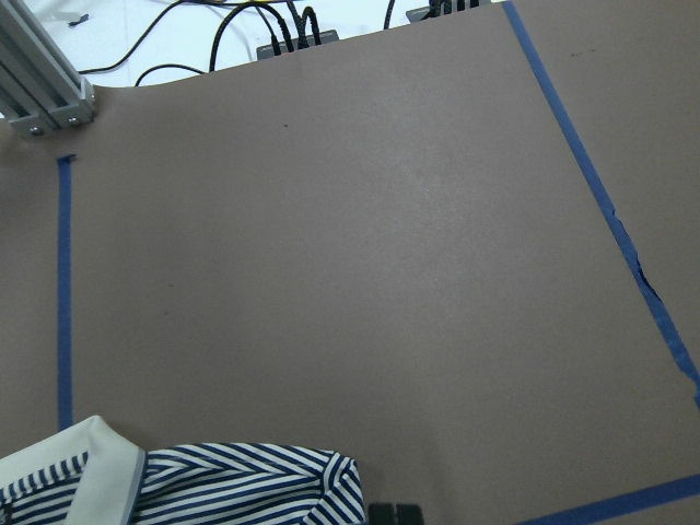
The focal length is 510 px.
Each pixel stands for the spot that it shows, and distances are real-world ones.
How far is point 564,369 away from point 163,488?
0.855ft

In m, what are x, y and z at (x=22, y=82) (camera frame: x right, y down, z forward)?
(-0.250, -0.136, 0.383)

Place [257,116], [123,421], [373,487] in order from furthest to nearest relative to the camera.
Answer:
[257,116]
[123,421]
[373,487]

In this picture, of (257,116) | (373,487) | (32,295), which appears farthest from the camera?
(257,116)

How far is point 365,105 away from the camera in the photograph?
1.377 ft

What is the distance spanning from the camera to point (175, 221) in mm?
390

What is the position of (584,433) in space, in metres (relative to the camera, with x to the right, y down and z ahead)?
(0.142, 0.105, 0.308)

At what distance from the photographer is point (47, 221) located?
400 mm

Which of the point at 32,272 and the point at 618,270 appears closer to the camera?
the point at 618,270

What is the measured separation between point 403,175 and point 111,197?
23.3 centimetres

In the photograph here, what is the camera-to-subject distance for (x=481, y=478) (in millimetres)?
302

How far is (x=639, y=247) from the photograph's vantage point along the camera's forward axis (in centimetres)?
35.2

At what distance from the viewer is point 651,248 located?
35.1 cm

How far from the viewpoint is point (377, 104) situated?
1.375 ft

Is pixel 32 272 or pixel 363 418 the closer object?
pixel 363 418

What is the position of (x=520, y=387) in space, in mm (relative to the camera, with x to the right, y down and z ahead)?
(107, 81, 322)

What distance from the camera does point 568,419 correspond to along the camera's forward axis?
1.022 ft

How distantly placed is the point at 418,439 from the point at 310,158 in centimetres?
22.5

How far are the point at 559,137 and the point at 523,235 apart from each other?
9.2cm

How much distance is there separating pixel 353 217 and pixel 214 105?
6.45 inches

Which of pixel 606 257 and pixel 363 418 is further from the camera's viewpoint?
pixel 606 257

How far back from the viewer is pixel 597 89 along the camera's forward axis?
407 millimetres

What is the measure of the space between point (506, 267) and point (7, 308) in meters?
0.36
